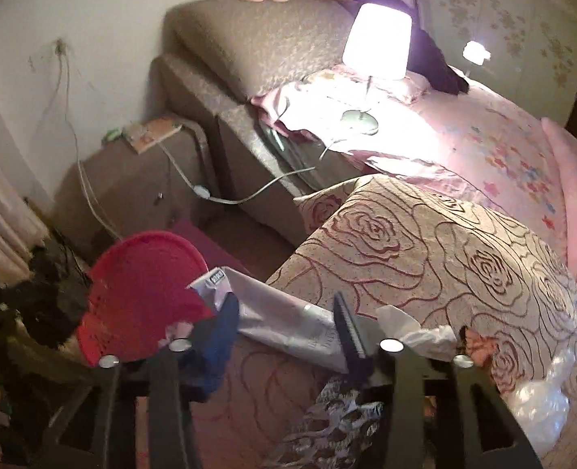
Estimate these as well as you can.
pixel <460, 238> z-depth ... 0.22 metres
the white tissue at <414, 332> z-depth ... 0.14 metres
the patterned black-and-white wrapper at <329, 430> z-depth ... 0.12 metres
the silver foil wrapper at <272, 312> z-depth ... 0.17 metres
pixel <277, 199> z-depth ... 0.77 metres
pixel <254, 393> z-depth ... 0.14 metres
